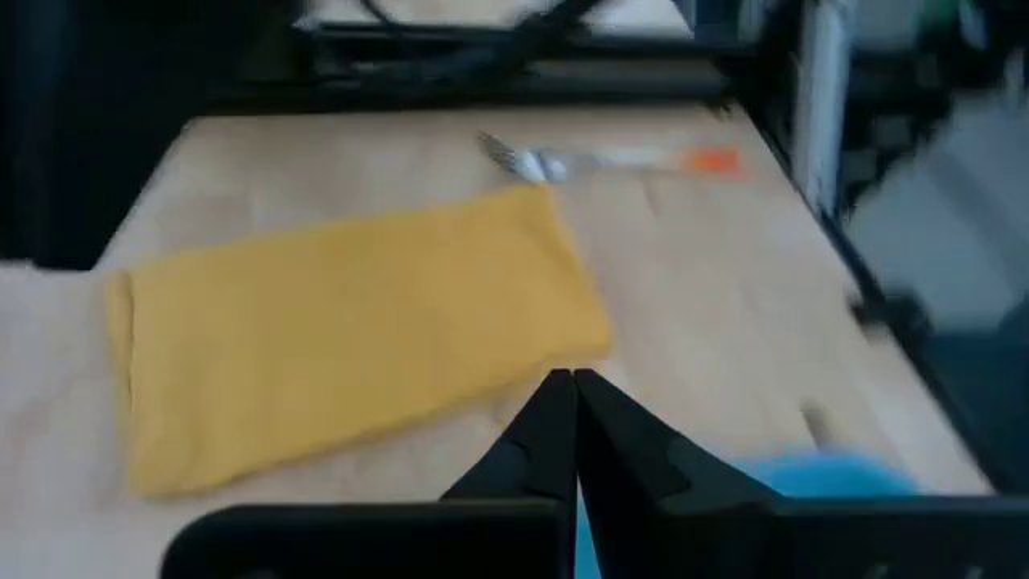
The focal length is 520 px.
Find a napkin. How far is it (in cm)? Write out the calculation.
Location: (338, 344)
Edges: (122, 391), (581, 262)
Span in the image = √((581 - 122)² + (391 - 262)²) = 477 px
Actual span ≈ 21.7 cm
Distance = focal length × actual span / span in the image = 520 × 21.7 / 477 = 23.7 cm
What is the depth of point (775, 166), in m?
0.363
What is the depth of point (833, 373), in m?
0.281
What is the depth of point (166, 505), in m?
0.194
